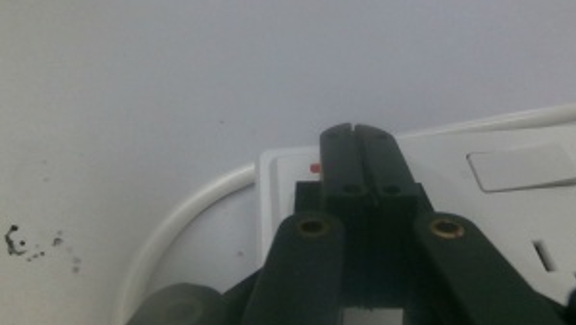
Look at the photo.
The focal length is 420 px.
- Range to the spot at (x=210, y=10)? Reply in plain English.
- Approximately 0.216m.
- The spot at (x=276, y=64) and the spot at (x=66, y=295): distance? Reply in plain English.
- Roughly 0.118m.
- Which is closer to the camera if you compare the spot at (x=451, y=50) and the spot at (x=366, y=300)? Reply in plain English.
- Should be the spot at (x=366, y=300).
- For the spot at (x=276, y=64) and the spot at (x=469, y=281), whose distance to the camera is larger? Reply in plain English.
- I think the spot at (x=276, y=64).
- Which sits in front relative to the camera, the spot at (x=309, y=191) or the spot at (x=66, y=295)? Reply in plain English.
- Pretty sure it's the spot at (x=309, y=191).
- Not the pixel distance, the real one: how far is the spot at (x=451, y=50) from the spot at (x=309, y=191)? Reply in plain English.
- Best guess: 0.135m.
